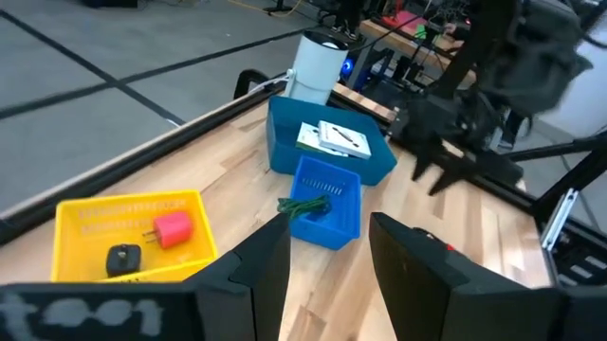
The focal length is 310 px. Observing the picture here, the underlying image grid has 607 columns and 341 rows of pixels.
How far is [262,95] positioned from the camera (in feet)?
2.516

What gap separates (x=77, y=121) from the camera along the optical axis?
1663mm

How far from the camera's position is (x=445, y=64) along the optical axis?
5.983 ft

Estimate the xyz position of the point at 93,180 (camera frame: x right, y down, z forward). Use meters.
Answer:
(-0.292, 0.010, 0.419)

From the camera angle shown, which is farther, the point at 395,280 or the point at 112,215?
the point at 112,215

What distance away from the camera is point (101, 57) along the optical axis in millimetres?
2224

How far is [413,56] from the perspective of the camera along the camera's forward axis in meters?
1.903

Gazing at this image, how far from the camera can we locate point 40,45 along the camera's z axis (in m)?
2.083

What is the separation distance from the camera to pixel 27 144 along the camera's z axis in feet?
4.757

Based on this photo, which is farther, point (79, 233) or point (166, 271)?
point (79, 233)

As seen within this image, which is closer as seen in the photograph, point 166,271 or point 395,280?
point 395,280

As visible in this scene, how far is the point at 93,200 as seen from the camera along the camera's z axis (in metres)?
0.351

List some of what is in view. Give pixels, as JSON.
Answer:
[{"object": "green cord", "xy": [303, 206]}]

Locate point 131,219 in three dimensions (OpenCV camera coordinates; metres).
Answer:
(-0.221, 0.058, 0.387)

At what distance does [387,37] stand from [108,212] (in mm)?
1961

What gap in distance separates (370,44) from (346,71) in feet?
1.710

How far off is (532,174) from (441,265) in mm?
3419

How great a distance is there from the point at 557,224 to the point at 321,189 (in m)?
0.569
